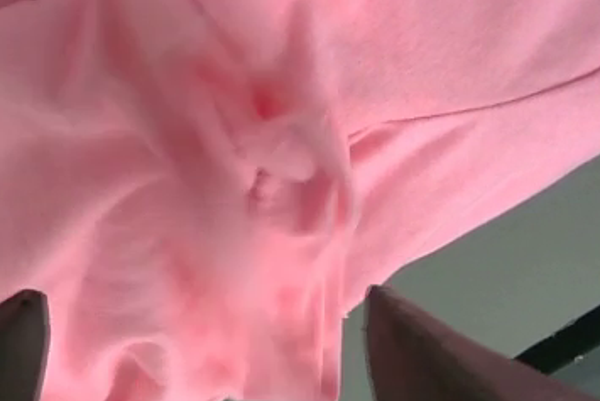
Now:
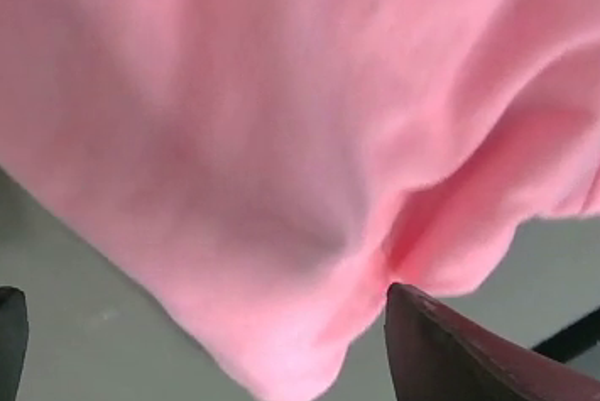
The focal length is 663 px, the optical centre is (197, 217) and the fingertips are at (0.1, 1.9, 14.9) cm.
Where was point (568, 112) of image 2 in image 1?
[147, 383]
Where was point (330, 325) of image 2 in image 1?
out of view
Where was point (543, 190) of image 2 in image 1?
out of view
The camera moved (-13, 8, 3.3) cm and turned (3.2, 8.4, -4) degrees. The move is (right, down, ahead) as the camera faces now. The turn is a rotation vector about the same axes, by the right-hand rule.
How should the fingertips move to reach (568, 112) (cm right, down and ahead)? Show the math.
In image 1: (147, 383)
Lens distortion: small
Without the rotation = (147, 383) rotated by (-3.2, -8.4, 4) degrees = (32, 420)
Parallax in x = 32 − 568 = -536 px
Pixels from centre = 32 − 197 = -165 px
Depth = (focal length × move right − pixels from centre × move ahead) ÷ parallax = (663 × (-13) − (-165) × 3.3) ÷ (-536) = (-8619 − (-544.5)) ÷ (-536) = -8074.5 ÷ (-536) = 15.1 cm
Right of the camera = (x − centre x) × depth ÷ focal length = (568 − 197) × 15.1 ÷ 663 = 8.4 cm
Down from the camera = (y − centre y) × depth ÷ focal length = (112 − 217) × 15.1 ÷ 663 = -2.4 cm
Offset = (right, down, depth) − fingertips = (8.4, -2.4, 15.1) − (0.1, 1.9, 14.9) = (8.3, -4.3, 0.2) cm
Between the fingers? no
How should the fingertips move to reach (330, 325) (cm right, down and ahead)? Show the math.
In image 1: out of view, so can't triangulate
Depth ≈ 18.1 cm
Right of the camera = (x − centre x) × depth ÷ focal length = (330 − 197) × 18.1 ÷ 663 = 3.6 cm
Down from the camera = (y − centre y) × depth ÷ focal length = (325 − 217) × 18.1 ÷ 663 = 2.9 cm
Offset = (right, down, depth) − fingertips = (3.6, 2.9, 18.1) − (0.1, 1.9, 14.9) = (3.5, 1.0, 3.2) cm
Between the fingers? no
